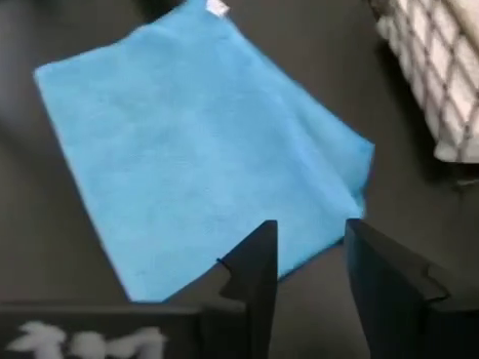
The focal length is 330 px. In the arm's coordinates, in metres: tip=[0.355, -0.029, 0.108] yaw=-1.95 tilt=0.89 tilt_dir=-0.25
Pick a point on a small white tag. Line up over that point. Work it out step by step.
Small white tag: at (216, 6)
Going straight down, the gripper lands at: (325, 296)
Offset right in the image: about -0.095 m
Offset up in the image: about 0.297 m
Image right, in the arm's axes = (cos(yaw), sin(yaw)) = (cos(-1.95), sin(-1.95)) = (-0.370, -0.929)
Image up, in the arm's axes = (-sin(yaw), cos(yaw)) = (0.929, -0.370)
Move = offset right * image right + offset up * image up = -0.095 * (-0.370, -0.929) + 0.297 * (0.929, -0.370) = (0.311, -0.022) m
Goal = tip + move = (0.355, -0.029) + (0.311, -0.022) = (0.666, -0.051) m
Distance to move = sqrt(0.311^2 + (-0.022)^2) = 0.312 m
Already lined up (within 0.02 m)? 0.312 >= 0.02, so no
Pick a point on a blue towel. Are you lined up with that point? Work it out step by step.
Blue towel: at (207, 150)
Going straight down, the gripper lands at: (325, 296)
Offset right in the image: about -0.087 m
Offset up in the image: about 0.115 m
Image right, in the arm's axes = (cos(yaw), sin(yaw)) = (cos(-1.95), sin(-1.95)) = (-0.370, -0.929)
Image up, in the arm's axes = (-sin(yaw), cos(yaw)) = (0.929, -0.370)
Move = offset right * image right + offset up * image up = -0.087 * (-0.370, -0.929) + 0.115 * (0.929, -0.370) = (0.139, 0.038) m
Goal = tip + move = (0.355, -0.029) + (0.139, 0.038) = (0.494, 0.009) m
Distance to move = sqrt(0.139^2 + 0.038^2) = 0.144 m
Lined up (within 0.02 m)? 0.144 >= 0.02, so no
